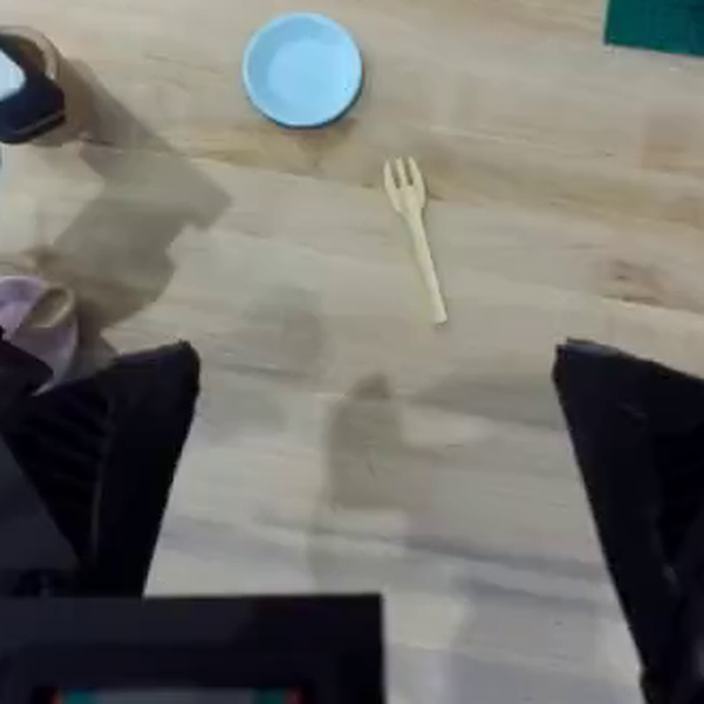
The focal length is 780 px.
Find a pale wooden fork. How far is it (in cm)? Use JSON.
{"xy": [407, 189], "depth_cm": 51.6}
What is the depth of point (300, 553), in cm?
49.1
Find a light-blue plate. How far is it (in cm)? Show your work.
Position in the image: (302, 58)
Edges: (242, 70), (360, 70)
Size in pixels = 360 - 242 = 118 px
True size: about 7.8 cm
Distance from the camera = focal length * true size / size in pixels = 780 * 7.8 / 118 = 51.6 cm
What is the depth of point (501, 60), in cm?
53.4
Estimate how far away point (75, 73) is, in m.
0.503
